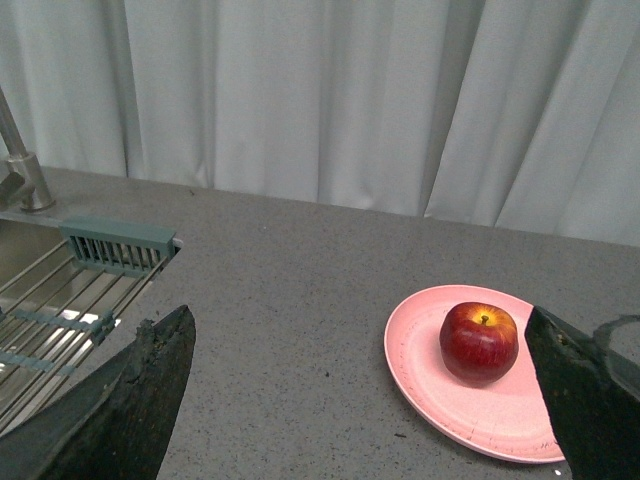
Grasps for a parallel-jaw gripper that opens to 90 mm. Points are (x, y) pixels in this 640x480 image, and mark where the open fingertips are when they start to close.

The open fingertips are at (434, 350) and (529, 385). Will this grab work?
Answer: No

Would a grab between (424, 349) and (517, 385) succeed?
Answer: No

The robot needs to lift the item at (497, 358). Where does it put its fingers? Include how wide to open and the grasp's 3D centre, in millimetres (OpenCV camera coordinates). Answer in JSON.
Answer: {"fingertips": [[435, 325], [523, 360]], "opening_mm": 90, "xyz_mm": [164, 100, 413]}

